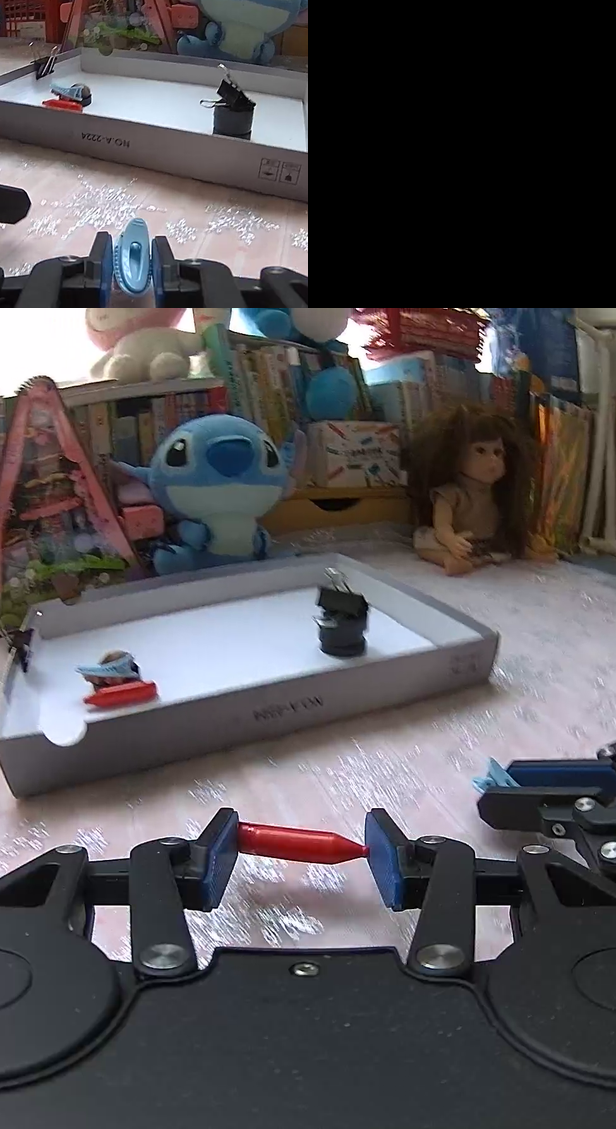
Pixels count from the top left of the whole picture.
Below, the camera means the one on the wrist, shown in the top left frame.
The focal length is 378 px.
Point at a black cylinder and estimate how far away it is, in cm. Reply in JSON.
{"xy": [232, 123], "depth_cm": 29.7}
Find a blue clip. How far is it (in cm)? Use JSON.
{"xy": [132, 264], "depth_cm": 12.8}
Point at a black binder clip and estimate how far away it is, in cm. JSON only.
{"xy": [45, 64], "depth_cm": 42.0}
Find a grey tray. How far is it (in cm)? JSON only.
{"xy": [236, 174], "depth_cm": 23.9}
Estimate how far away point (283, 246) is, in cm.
19.3
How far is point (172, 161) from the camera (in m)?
0.25
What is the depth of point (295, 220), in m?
0.21
